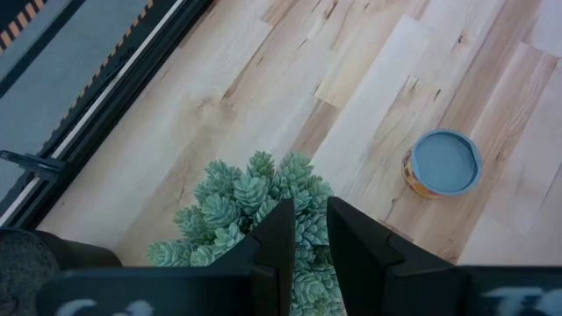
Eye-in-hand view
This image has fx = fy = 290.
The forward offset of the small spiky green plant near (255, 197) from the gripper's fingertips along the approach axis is 2.4 in.
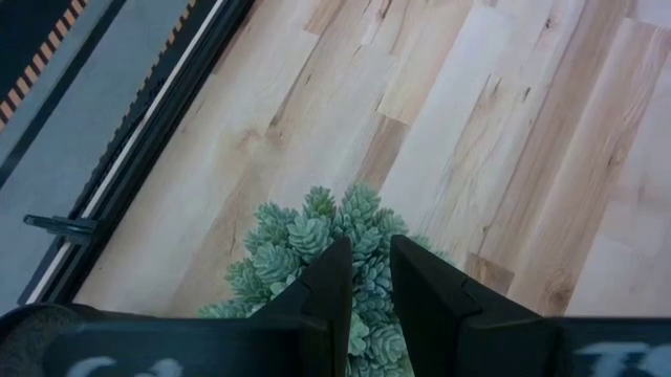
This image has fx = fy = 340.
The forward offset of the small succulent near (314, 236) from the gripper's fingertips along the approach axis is 2.5 in.
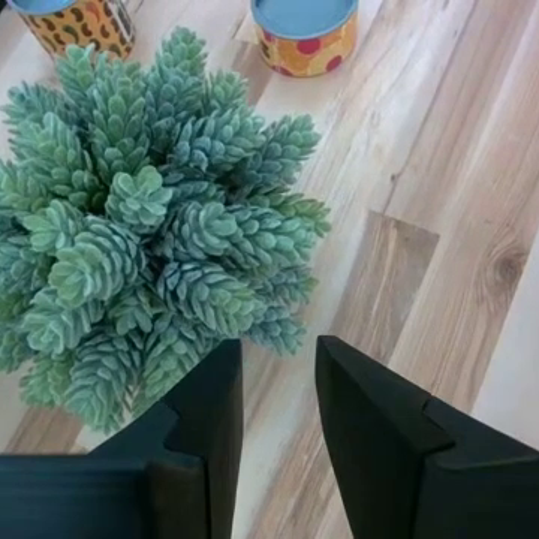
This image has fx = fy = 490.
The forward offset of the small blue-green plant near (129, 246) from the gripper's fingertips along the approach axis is 1.8 in.
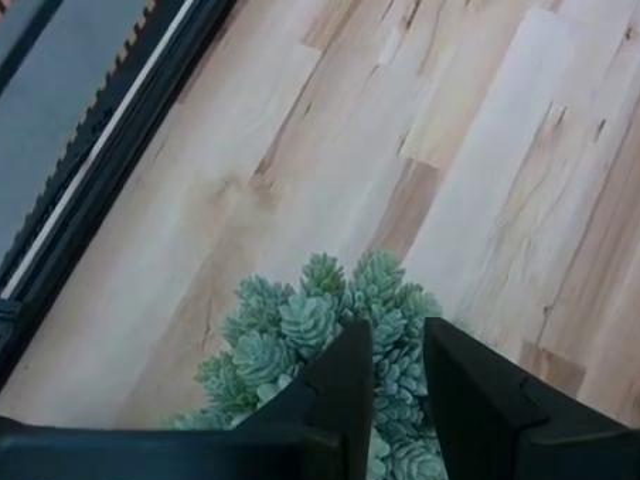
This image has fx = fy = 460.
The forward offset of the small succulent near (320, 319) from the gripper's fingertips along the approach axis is 2.5 in.
